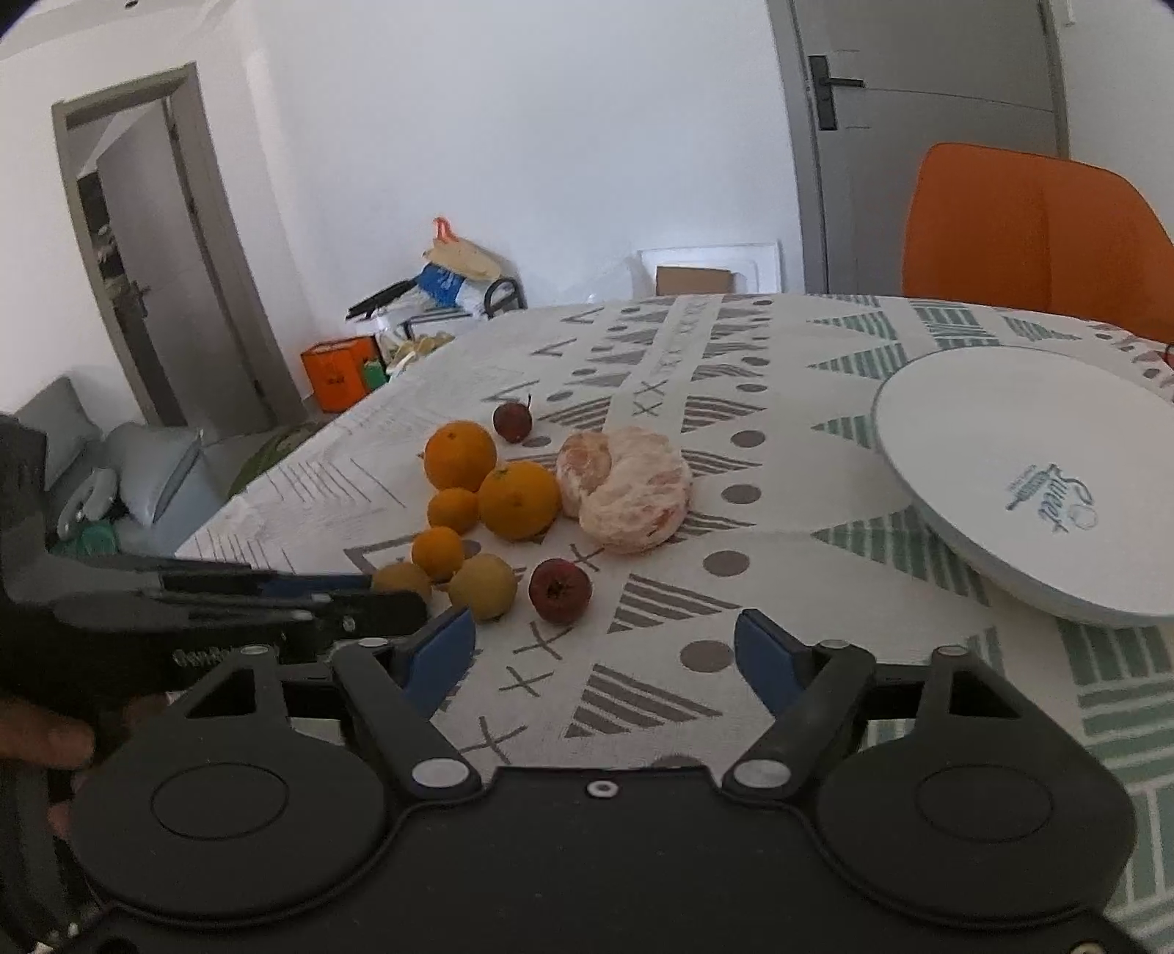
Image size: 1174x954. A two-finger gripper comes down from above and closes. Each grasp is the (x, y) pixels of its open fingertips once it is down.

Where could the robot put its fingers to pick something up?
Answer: [[517, 619], [614, 605]]

